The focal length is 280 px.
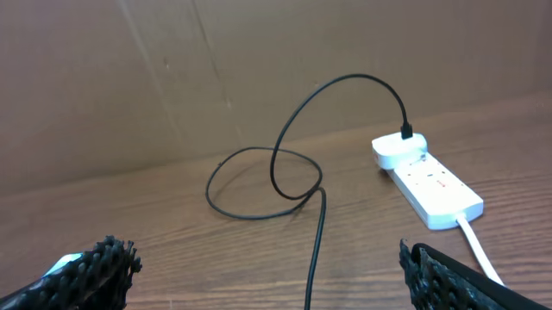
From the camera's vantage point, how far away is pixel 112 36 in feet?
1.862

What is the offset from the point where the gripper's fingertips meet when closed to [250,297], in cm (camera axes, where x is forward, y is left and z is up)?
(20.1, 2.4, -11.8)

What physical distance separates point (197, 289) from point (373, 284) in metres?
0.194

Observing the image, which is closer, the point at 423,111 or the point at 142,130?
the point at 423,111

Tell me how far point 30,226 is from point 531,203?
844 mm

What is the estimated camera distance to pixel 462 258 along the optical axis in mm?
271

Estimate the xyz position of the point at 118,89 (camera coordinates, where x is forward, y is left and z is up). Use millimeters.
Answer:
(621, 346, 142)

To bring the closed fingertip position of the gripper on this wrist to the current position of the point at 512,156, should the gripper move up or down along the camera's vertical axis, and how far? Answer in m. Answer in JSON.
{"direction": "up", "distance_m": 0.031}

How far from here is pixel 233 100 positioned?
0.606 metres

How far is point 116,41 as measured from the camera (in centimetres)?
57.1

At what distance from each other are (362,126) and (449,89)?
0.594 ft

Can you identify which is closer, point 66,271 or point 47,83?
point 66,271

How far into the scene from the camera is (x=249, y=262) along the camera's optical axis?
34.1cm

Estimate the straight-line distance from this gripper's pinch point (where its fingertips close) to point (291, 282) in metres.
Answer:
0.231

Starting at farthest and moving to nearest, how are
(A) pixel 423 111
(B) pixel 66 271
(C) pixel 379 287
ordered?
(A) pixel 423 111
(C) pixel 379 287
(B) pixel 66 271

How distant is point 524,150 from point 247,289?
0.422 m

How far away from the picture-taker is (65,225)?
54.5cm

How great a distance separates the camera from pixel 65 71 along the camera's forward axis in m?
0.613

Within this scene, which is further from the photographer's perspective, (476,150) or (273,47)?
(273,47)

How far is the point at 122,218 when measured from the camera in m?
0.512

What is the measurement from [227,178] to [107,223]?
232 mm

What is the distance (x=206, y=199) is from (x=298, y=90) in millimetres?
286

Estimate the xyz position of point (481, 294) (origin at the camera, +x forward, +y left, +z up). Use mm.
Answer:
(64, -48, -33)

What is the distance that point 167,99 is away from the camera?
0.619 metres

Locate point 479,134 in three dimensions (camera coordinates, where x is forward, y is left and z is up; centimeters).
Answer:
(45.4, -33.6, 3.1)

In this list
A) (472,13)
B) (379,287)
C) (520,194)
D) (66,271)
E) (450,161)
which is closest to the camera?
(66,271)

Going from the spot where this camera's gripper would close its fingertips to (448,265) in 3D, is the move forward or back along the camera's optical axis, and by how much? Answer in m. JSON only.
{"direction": "back", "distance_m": 0.018}
